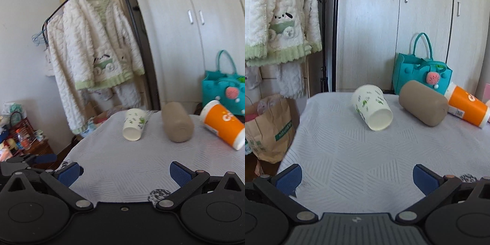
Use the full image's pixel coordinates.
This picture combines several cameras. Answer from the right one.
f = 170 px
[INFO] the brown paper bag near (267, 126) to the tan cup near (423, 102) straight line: 78.9 centimetres.
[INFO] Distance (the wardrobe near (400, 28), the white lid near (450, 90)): 63.0 centimetres.
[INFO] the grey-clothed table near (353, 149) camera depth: 28.6 centimetres.
